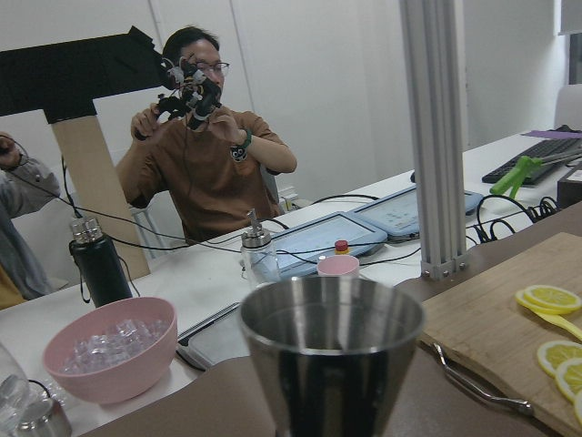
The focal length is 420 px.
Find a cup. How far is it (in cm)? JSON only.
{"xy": [326, 381], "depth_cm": 19.2}
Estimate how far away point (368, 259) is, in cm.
93.2
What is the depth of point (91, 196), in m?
0.95
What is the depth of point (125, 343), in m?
0.66
